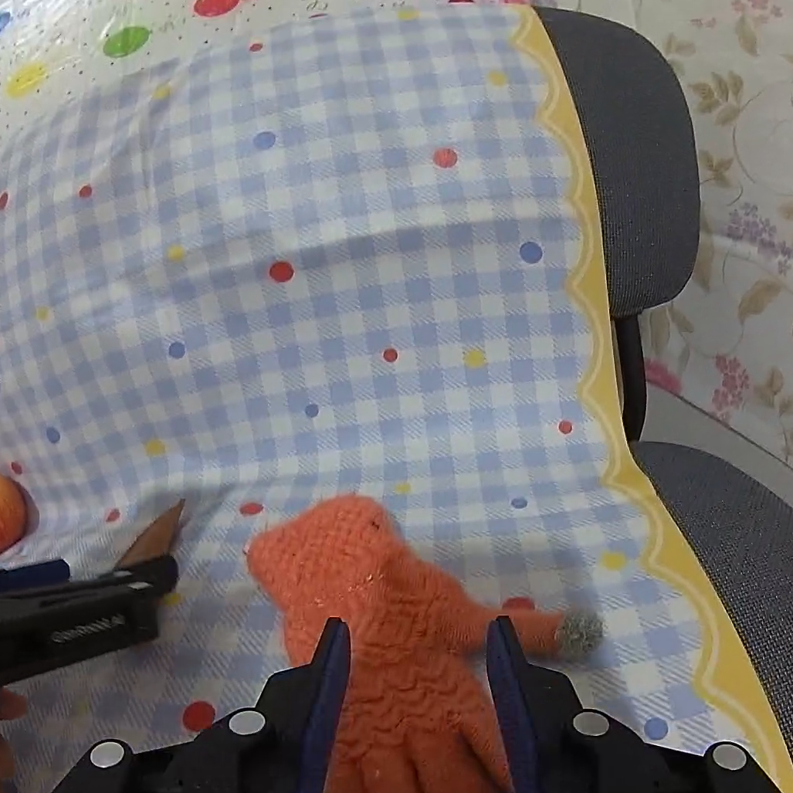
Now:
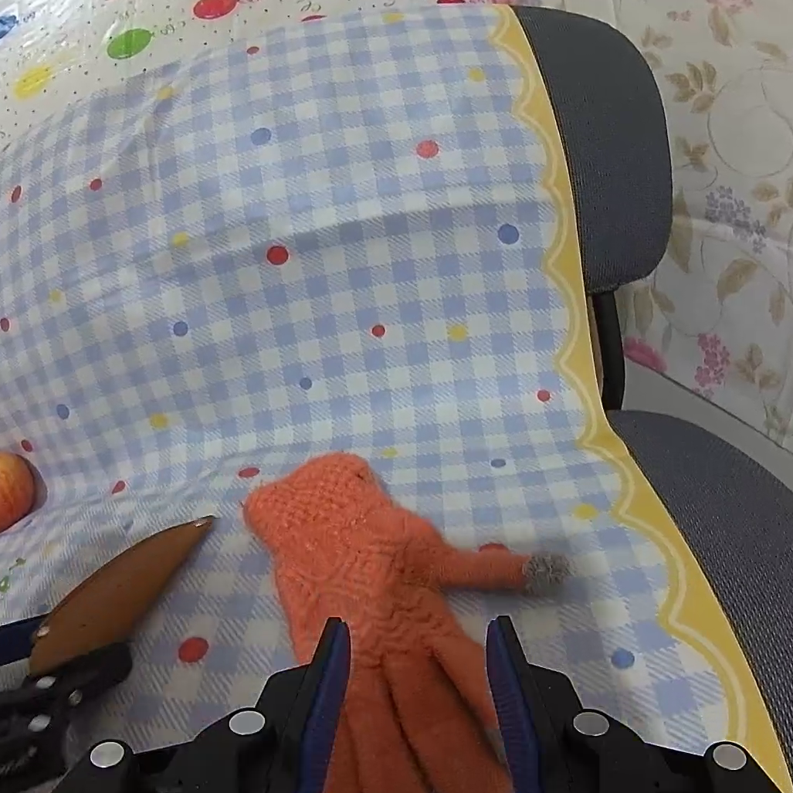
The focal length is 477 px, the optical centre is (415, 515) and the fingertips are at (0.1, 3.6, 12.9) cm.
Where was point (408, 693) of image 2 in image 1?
[435, 776]
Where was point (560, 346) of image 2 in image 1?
[583, 374]
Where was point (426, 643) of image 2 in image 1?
[453, 720]
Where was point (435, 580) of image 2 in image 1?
[459, 644]
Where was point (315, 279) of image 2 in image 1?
[322, 297]
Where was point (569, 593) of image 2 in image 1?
[601, 657]
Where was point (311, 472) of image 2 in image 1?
[321, 518]
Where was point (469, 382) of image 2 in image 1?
[486, 412]
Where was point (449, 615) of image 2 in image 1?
[475, 684]
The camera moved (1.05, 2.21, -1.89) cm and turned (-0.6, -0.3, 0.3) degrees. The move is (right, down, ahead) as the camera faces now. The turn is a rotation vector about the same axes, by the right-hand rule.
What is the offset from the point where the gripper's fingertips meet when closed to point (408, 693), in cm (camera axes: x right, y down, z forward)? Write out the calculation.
In image 1: (435, 776)
Lens distortion: too large to triangulate
Depth by eye: about 16.1 cm
Right of the camera: about -0.3 cm
Down from the camera: about 6.3 cm
Offset = (right, down, depth) - fingertips = (-0.3, 6.3, 16.1) - (0.1, 3.6, 12.9) = (-0.4, 2.7, 3.2) cm
Between the fingers? no
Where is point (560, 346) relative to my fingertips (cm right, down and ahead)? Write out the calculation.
In image 1: (583, 374)
Lens distortion: large, but it has little effect on this depth
Corrected for the turn = (583, 374) rotated by (0.6, 0.3, -0.3) degrees = (586, 367)
Parallax in x = 586 - 560 = 26 px
Pixels from centre = 586 - 415 = 171 px
Depth = (focal length * move right - pixels from centre * move ahead) / parallax = (477 * 1.05 - 171 * (-1.89)) / 26 = (500.85 - (-323.19)) / 26 = 824.04 / 26 = 31.7 cm
Right of the camera: about 10.4 cm
Down from the camera: about -12.2 cm
Offset = (right, down, depth) - fingertips = (10.4, -12.2, 31.7) - (0.1, 3.6, 12.9) = (10.3, -15.8, 18.8) cm
Between the fingers? no
